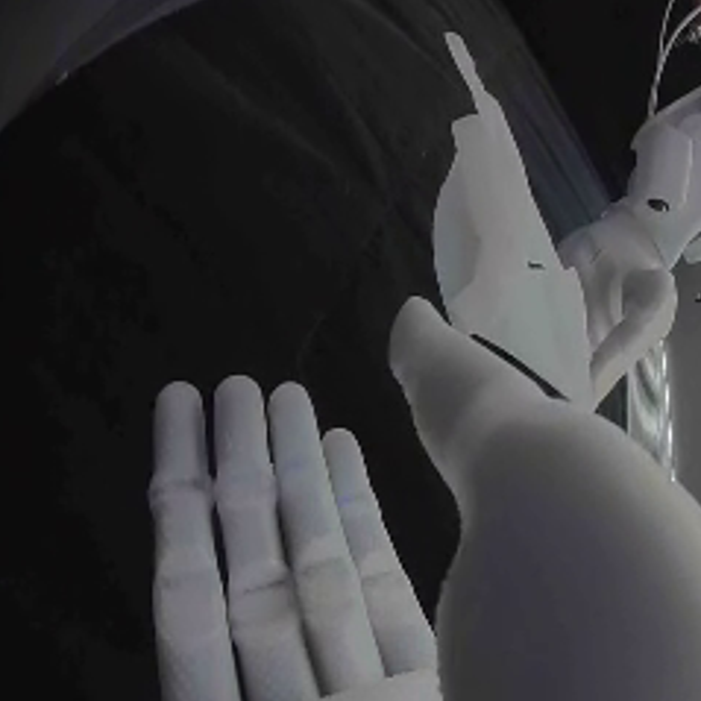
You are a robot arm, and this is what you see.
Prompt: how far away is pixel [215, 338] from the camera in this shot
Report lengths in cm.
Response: 61.4 cm.

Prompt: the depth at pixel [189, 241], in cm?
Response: 63.4 cm.

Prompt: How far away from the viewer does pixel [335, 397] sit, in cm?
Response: 70.8 cm.

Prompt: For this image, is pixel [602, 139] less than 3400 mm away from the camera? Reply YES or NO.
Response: YES.

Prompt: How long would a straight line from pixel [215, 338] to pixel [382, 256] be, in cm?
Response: 41.3 cm.

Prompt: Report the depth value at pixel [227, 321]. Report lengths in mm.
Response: 632 mm.

